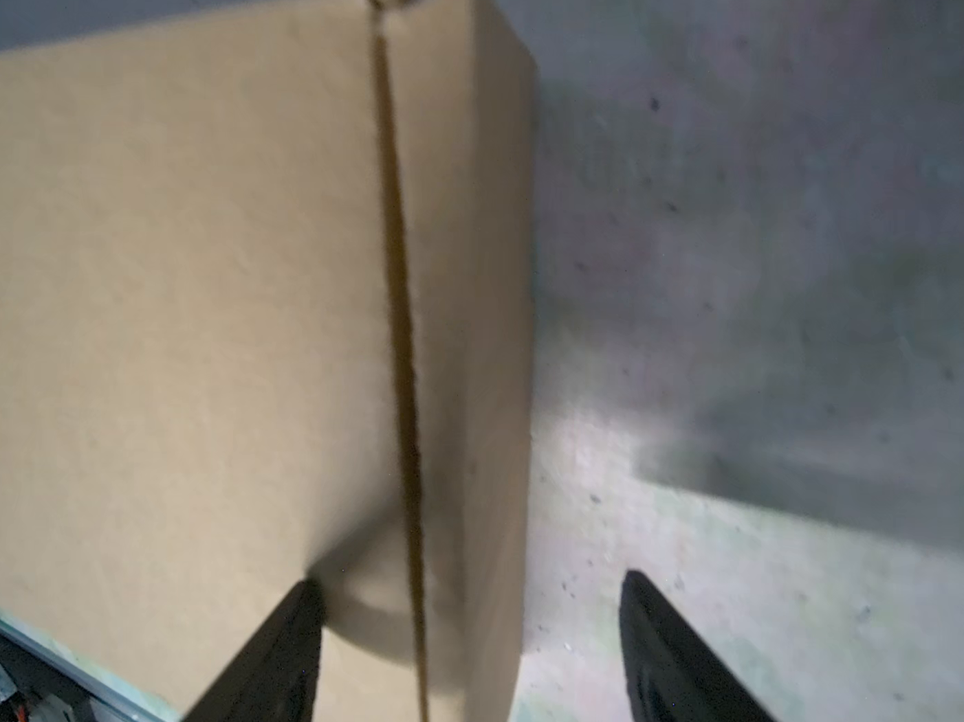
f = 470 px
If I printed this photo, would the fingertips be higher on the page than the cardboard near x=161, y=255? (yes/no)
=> No.
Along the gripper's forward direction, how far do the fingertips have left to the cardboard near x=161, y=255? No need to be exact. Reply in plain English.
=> Projected onto the approach axis, the distance from the fingertips to the cardboard near x=161, y=255 comes to 2 cm.
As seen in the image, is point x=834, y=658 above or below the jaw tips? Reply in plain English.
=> In the image, point x=834, y=658 is below the jaw tips.
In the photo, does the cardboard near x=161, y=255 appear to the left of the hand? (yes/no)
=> Yes
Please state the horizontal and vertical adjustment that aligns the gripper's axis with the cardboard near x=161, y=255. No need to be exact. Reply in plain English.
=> The in-plane displacement from the gripper axis to the cardboard near x=161, y=255 amounts to 5 cm to the left and 6 cm up.
